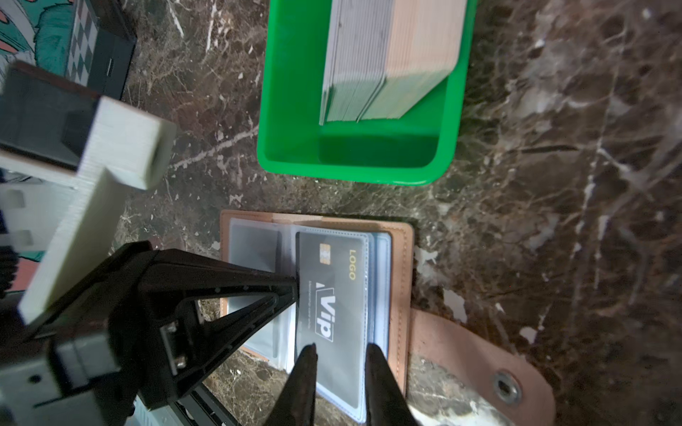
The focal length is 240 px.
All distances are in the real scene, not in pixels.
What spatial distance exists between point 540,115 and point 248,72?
19.7 cm

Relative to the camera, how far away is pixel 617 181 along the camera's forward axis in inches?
3.34

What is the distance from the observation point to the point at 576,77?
90mm

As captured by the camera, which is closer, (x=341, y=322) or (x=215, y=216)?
(x=341, y=322)

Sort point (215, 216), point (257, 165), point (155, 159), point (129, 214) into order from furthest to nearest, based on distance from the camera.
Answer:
point (129, 214) → point (215, 216) → point (257, 165) → point (155, 159)

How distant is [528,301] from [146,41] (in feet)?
1.47

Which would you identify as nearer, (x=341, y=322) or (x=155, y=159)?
(x=155, y=159)

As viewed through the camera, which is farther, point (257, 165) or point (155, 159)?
point (257, 165)

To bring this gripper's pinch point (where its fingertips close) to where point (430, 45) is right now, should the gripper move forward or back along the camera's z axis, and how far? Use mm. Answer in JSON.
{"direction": "back", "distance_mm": 18}

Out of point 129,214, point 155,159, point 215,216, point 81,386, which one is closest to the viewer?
point 81,386

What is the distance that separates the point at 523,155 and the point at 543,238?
33 millimetres

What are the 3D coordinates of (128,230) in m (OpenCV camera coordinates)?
(-0.306, 0.012, 0.347)

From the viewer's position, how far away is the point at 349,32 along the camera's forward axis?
9.1 centimetres

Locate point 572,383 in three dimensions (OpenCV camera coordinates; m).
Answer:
(0.090, 0.059, 0.092)

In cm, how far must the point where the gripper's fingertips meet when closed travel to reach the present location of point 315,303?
5.4

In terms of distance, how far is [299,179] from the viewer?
0.543 ft

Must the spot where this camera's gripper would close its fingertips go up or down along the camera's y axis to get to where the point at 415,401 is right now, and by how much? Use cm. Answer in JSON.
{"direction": "down", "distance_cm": 3.7}

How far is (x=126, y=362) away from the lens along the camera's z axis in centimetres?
9.1

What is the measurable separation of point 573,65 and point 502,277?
0.08m

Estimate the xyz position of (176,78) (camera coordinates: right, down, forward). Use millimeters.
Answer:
(-176, -145, 259)

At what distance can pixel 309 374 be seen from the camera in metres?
0.07

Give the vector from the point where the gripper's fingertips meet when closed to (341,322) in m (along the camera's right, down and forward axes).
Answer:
(0.003, 0.003, 0.041)

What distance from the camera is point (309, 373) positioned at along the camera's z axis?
0.249 feet

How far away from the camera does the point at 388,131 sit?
0.13 metres

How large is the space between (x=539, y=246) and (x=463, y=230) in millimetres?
28

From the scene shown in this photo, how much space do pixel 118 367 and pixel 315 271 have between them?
9.1 centimetres

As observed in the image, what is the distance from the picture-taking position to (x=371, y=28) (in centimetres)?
8.7
